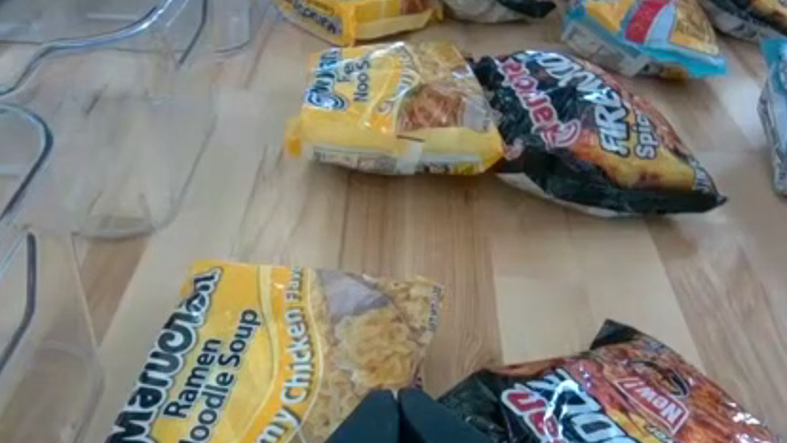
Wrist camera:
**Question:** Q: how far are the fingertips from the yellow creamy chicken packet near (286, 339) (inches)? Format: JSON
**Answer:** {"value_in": 5}

